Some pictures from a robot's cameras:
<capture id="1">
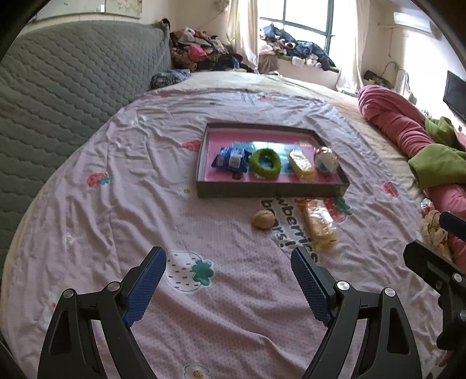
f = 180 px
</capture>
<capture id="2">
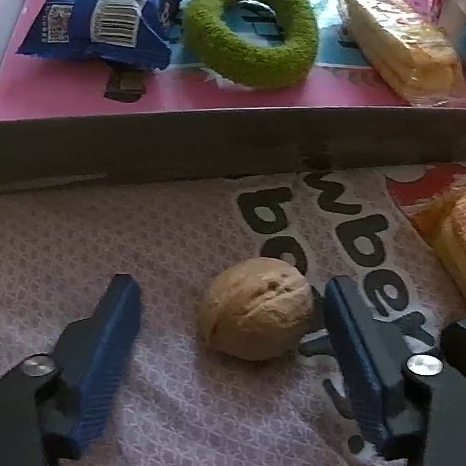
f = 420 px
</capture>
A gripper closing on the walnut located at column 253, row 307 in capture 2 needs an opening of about 1.3 inches.
